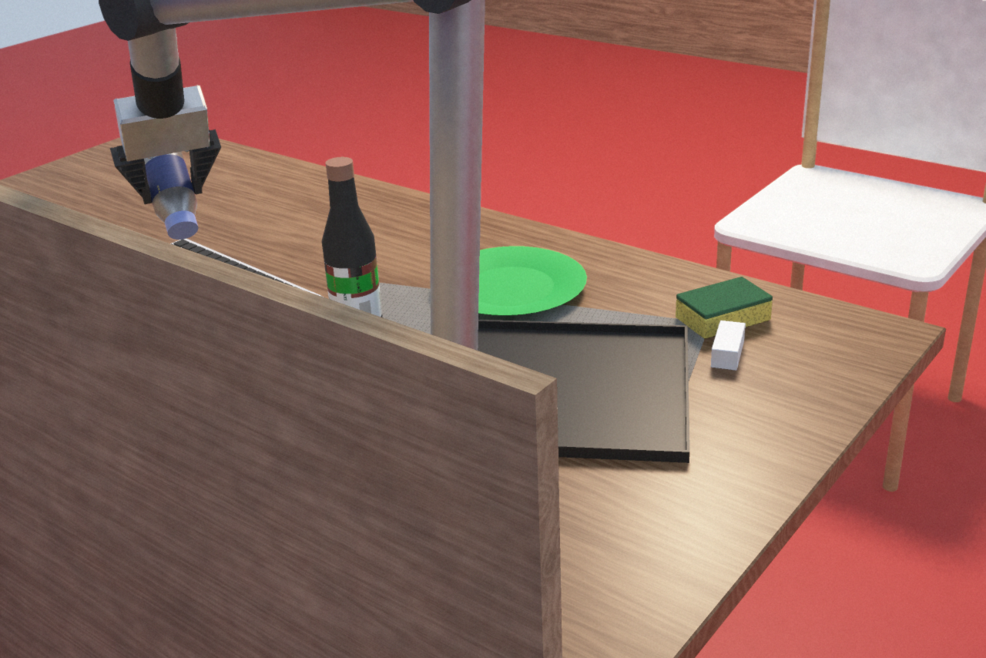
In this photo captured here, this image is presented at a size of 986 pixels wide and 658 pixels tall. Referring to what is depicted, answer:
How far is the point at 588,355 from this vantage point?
4.319ft

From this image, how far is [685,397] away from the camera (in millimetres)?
1231

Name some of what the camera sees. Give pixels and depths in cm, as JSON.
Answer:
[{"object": "box", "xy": [728, 345], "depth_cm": 128.1}]

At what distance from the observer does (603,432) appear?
1179 millimetres

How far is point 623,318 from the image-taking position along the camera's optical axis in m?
1.396

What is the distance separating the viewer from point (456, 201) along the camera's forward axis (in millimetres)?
864

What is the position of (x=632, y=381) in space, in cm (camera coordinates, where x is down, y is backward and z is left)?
(5.7, -126.4, -15.4)

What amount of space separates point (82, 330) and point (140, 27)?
24.2 cm

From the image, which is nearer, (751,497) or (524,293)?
(751,497)

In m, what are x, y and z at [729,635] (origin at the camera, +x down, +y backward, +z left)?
(0.507, -1.892, -0.391)

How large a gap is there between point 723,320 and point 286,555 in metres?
0.675

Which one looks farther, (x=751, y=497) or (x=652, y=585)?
(x=751, y=497)

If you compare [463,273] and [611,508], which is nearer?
[463,273]

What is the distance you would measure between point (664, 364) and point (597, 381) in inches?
3.31

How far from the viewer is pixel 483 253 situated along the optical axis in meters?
1.546

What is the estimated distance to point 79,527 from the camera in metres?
1.040

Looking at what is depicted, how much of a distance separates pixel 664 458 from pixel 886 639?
3.131 ft

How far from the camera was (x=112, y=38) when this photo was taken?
554.4 cm
